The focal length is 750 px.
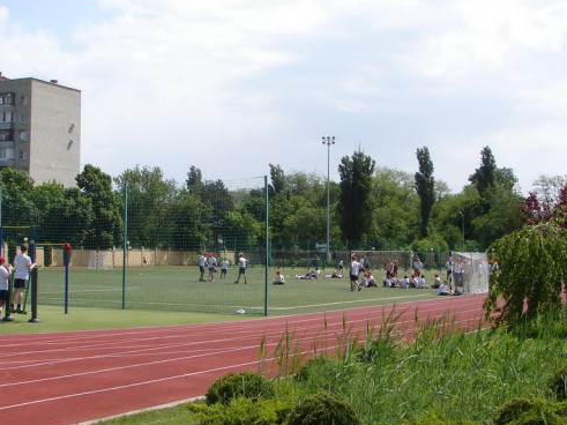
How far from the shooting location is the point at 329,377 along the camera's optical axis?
7626 mm

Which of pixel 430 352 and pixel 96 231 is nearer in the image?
pixel 430 352

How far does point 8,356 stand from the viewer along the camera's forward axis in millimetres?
12576

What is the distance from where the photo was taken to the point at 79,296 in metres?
29.1

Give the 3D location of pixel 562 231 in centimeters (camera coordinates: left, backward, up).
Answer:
(-395, -1071, -27)

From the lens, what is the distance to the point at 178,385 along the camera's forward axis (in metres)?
10.2

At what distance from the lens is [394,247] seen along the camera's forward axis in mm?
72362

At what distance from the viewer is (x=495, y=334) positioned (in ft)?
31.1

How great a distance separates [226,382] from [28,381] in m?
3.96

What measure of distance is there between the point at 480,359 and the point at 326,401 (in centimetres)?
246

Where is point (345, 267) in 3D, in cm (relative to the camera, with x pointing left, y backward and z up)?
(-487, -5869, -429)

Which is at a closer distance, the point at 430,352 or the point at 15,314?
the point at 430,352

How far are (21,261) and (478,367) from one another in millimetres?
14769

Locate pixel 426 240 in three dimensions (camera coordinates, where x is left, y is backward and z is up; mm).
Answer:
(-14580, -76806, -2893)

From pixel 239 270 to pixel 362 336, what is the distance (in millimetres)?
20747

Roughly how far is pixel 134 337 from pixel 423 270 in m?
47.4

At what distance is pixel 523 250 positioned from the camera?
10.5m

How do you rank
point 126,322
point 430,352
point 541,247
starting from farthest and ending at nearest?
point 126,322, point 541,247, point 430,352

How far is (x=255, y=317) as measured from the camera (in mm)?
21570

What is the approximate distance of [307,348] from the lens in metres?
13.2

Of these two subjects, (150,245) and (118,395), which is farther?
(150,245)

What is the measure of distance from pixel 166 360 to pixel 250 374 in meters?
4.96

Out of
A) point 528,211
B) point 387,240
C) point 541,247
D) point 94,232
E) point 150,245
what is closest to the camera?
point 541,247
